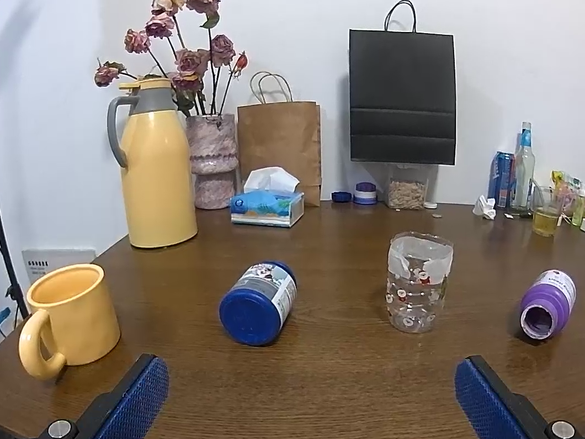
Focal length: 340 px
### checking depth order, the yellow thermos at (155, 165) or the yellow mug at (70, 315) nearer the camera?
yellow mug

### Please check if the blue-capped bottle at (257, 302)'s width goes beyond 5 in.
no

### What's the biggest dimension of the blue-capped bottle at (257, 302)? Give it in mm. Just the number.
94

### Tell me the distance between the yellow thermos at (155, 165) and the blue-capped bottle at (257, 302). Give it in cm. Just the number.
36.6

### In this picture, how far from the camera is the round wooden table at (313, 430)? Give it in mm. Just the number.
233

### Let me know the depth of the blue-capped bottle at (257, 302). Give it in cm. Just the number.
30.6

